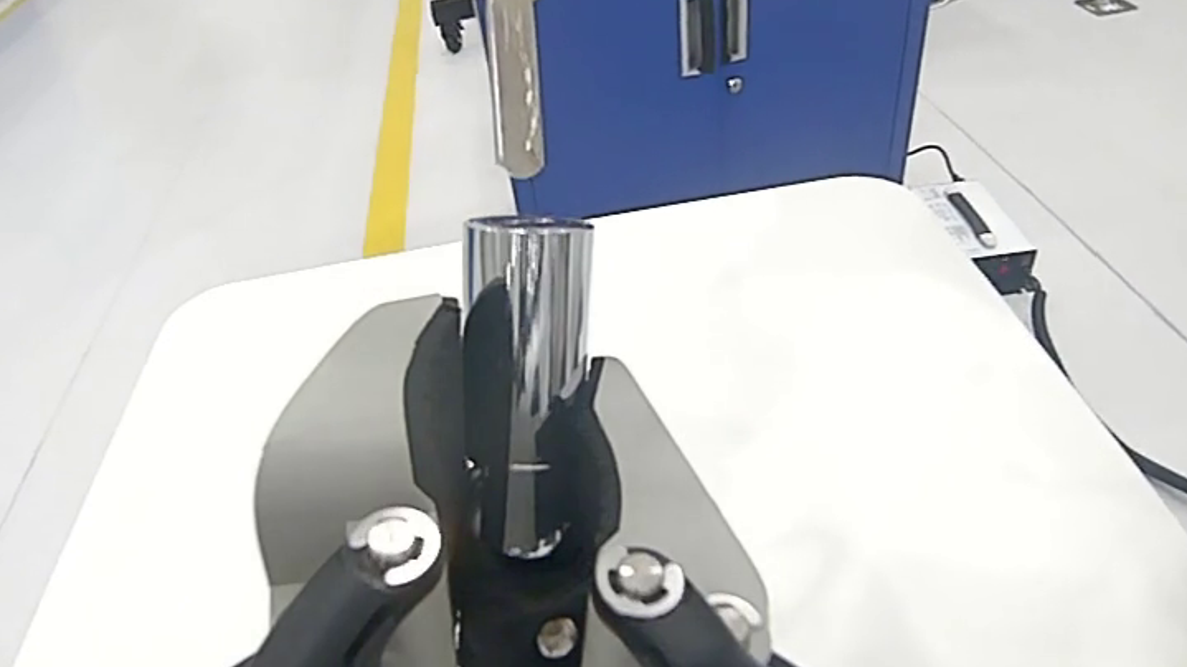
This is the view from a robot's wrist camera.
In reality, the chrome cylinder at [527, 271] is 0.7 inches wide.
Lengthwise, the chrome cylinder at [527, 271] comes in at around 2.0 inches.
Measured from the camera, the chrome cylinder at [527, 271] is 4.6 inches away.
